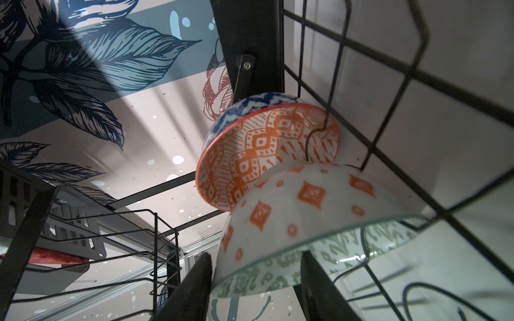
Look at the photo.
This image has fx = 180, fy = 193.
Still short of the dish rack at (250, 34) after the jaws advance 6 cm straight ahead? Yes.
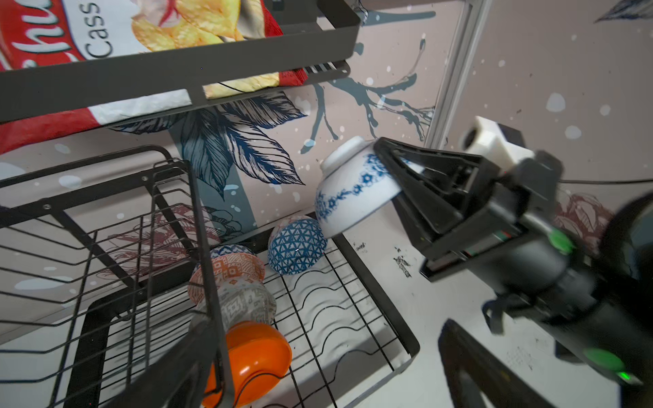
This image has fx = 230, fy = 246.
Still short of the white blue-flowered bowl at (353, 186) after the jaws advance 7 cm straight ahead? Yes.
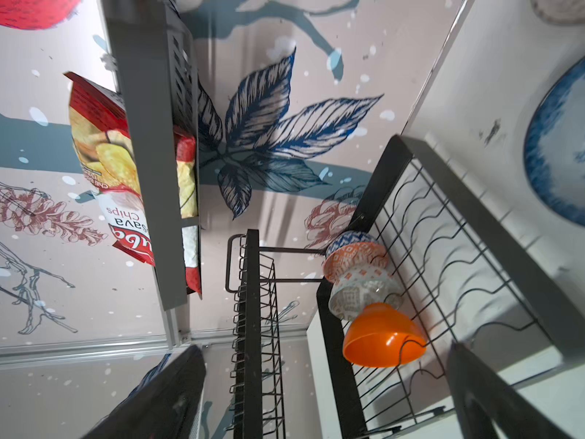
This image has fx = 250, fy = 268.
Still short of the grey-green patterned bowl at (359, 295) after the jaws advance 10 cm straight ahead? Yes.
